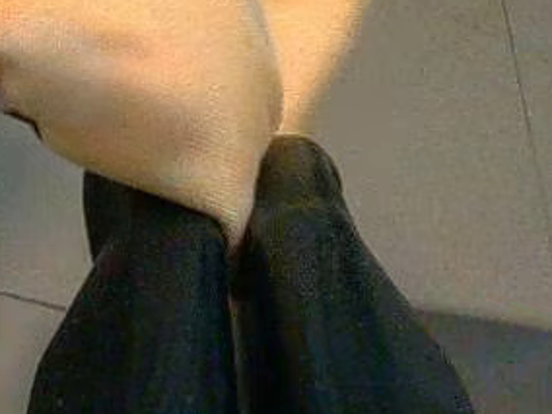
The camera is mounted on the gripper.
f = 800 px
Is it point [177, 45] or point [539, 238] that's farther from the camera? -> point [539, 238]
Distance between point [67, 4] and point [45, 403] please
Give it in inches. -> 1.3
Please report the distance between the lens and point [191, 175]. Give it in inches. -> 3.0
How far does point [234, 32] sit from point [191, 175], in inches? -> 0.6
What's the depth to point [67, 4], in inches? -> 2.6
